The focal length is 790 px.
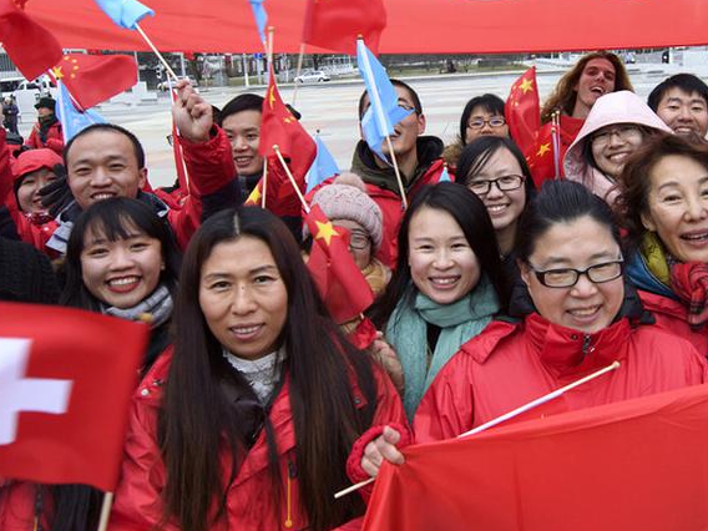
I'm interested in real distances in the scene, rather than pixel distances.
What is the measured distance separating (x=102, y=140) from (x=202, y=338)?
1.66m

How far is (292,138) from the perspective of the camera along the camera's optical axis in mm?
3049

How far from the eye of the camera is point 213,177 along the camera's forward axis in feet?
10.9

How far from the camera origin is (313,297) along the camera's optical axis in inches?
82.9

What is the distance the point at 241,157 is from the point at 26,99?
3141cm

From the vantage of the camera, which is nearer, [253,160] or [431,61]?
[253,160]

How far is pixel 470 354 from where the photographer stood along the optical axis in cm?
210

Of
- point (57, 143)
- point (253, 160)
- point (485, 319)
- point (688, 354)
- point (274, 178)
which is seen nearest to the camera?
point (688, 354)

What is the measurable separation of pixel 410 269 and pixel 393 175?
4.28 feet

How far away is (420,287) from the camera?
8.24ft

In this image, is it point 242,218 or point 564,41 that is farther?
point 564,41

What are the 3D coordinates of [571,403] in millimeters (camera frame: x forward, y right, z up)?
(1962, 544, -347)

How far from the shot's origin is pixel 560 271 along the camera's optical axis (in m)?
1.93

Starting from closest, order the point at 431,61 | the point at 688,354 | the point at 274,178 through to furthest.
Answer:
the point at 688,354
the point at 274,178
the point at 431,61

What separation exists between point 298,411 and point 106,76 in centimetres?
200

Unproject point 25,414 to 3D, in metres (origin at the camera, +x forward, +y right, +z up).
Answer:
(1.50, -0.50, -0.23)

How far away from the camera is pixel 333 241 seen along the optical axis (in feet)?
7.91

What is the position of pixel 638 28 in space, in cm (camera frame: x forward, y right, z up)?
(364, 139, 117)

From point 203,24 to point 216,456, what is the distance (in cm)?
249

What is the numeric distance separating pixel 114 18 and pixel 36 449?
7.18ft

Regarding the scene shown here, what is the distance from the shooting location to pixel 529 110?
4143 millimetres

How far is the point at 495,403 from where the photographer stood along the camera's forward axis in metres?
2.00

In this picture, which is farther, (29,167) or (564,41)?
(29,167)
